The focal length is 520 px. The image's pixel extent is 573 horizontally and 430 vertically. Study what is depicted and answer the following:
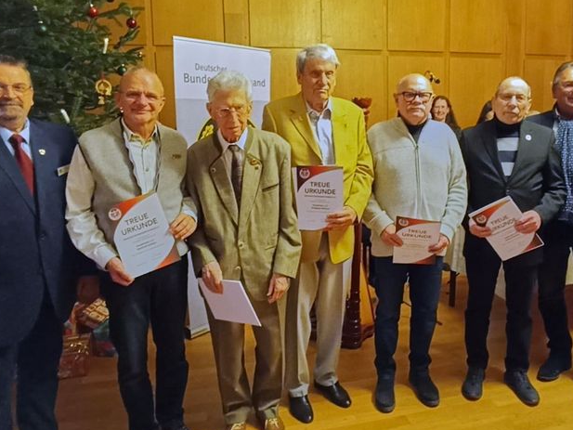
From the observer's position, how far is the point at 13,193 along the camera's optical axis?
177 cm

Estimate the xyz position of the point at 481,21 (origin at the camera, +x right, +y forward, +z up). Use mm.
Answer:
(2178, 5821, 2157)

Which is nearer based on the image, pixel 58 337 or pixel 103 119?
pixel 58 337

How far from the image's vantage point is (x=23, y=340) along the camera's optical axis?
1953mm

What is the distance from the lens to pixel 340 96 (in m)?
5.45

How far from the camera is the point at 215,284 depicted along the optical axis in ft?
6.61

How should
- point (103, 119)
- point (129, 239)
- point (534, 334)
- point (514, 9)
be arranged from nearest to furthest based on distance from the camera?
point (129, 239) < point (103, 119) < point (534, 334) < point (514, 9)

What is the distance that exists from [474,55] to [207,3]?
3057 millimetres

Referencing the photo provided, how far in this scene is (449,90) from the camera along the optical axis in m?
5.85

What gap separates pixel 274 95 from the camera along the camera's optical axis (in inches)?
203

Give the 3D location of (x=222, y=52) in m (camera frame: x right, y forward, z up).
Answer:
(-0.41, 3.29, 1.03)

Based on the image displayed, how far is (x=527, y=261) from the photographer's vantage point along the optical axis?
2.54 metres

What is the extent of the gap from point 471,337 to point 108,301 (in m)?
1.84

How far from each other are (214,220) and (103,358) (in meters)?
1.71

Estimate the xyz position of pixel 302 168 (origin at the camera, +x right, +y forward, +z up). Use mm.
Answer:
(67, 2198, 196)

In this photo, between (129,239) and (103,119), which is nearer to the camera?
(129,239)

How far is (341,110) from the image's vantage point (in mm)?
2357

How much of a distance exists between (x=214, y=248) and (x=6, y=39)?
1.55 metres

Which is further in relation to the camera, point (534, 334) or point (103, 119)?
point (534, 334)

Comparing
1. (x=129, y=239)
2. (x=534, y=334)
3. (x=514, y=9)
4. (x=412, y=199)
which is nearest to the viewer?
(x=129, y=239)

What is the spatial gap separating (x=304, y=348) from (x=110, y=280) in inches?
38.3

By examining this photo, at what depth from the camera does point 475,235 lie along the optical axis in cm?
249

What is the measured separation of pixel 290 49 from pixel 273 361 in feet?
11.9
